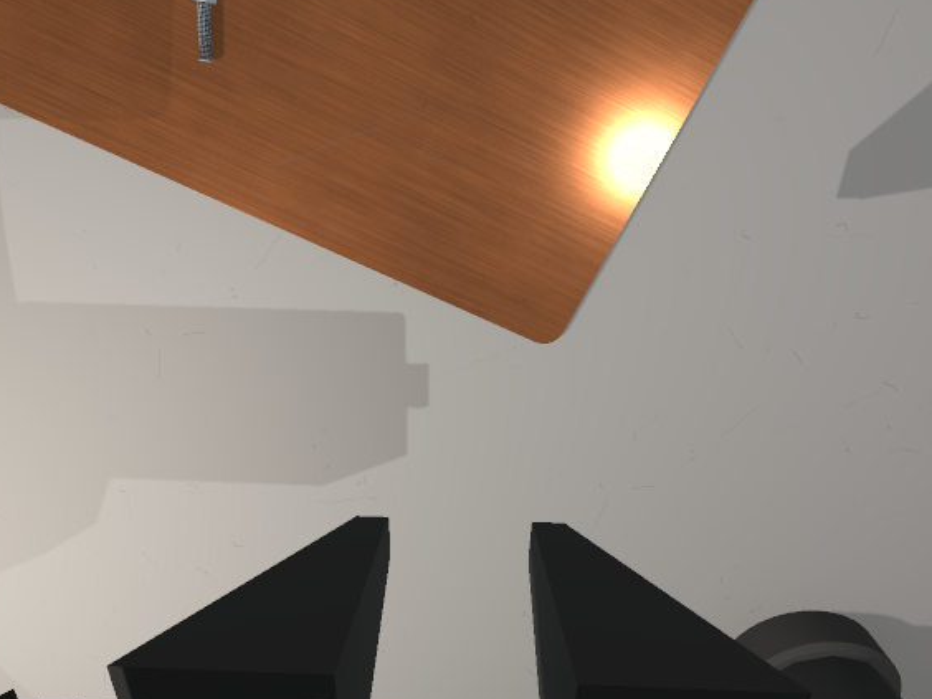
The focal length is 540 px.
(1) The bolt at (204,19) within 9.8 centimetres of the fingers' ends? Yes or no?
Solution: No
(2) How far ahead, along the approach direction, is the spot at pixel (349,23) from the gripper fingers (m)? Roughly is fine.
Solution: 0.13 metres
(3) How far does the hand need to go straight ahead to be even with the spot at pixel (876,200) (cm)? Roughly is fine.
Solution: 13 centimetres
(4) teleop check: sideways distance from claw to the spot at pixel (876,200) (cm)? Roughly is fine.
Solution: 17 centimetres right
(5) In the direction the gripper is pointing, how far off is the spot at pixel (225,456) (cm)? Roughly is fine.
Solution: 13 centimetres
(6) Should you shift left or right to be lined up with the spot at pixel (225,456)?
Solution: Left
